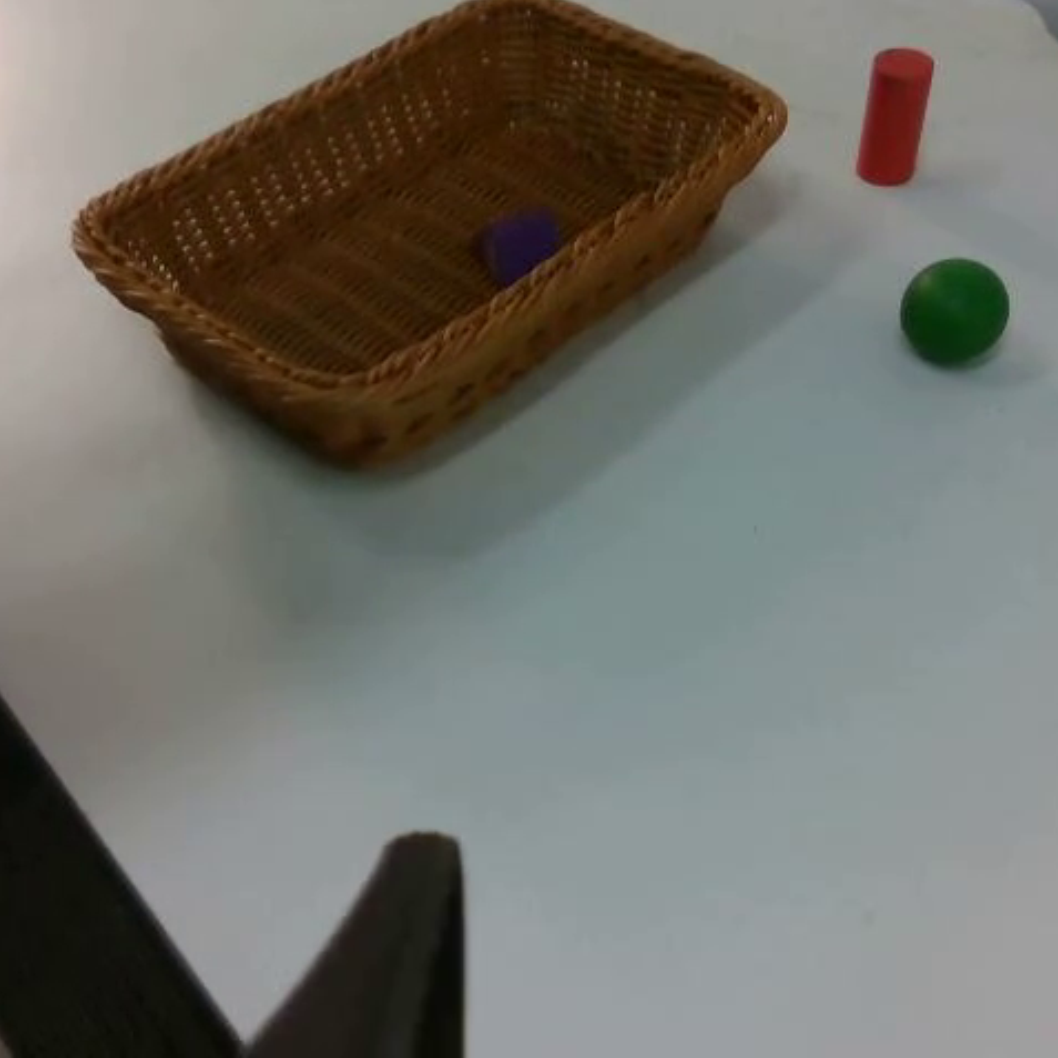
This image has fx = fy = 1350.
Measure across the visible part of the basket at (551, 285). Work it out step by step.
Actual span ~ 29.2 cm
Edges: (182, 363), (732, 71)
Apparent span = sqrt((732 - 182)**2 + (363 - 71)**2) = 623 px
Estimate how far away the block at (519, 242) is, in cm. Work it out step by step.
Actual span ~ 3.8 cm
Edges: (489, 264), (554, 218)
Apparent span = sqrt((554 - 489)**2 + (264 - 218)**2) = 80 px
Depth = focal length * actual span / apparent span = 1350 * 3.8 / 80 = 64.1 cm
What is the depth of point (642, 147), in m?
0.69
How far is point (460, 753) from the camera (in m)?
0.47
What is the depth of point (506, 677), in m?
0.49
